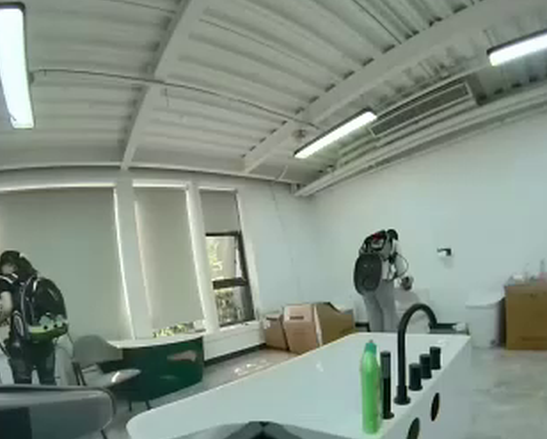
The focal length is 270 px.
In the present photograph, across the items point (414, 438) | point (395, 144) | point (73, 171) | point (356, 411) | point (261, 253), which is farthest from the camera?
point (261, 253)

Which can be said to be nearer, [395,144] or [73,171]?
[73,171]

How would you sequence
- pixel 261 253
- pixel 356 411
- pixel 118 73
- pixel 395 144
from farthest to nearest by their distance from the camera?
pixel 261 253 → pixel 395 144 → pixel 118 73 → pixel 356 411

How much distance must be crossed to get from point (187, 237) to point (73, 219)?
58.20 inches

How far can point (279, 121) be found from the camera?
10.853 feet

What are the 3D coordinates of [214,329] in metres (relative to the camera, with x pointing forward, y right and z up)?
(3.322, -0.811, -1.460)

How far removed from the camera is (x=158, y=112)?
267.9cm

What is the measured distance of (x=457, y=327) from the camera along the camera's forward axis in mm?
2867

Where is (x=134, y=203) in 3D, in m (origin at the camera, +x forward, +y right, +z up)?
(3.219, -1.748, 0.266)

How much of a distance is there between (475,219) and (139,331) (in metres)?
4.359

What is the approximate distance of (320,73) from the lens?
2.567 meters

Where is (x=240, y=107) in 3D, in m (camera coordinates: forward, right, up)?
(2.929, -0.341, 1.219)

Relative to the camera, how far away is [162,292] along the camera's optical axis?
10.391ft

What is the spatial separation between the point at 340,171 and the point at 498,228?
7.409 ft

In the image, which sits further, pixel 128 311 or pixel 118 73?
pixel 128 311

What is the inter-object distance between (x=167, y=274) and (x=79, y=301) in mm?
1150

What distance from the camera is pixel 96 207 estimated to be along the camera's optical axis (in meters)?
3.017

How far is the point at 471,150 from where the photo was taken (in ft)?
10.049

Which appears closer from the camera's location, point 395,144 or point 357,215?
point 395,144

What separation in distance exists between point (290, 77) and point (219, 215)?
7.255 feet

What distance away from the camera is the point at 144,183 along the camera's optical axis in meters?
3.431

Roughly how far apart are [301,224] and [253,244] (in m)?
1.113

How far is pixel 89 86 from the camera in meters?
2.027
